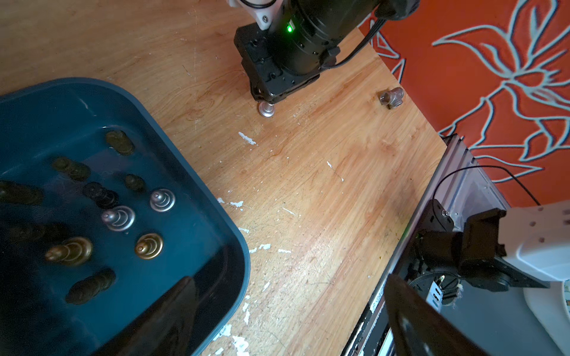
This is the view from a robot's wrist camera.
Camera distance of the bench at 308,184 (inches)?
about 12.2in
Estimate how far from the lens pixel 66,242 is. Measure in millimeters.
about 182mm
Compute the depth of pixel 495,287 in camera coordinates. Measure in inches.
about 10.4in
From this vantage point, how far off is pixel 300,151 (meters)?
about 0.318m
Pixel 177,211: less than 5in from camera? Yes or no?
no
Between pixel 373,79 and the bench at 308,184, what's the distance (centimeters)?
about 28.2cm
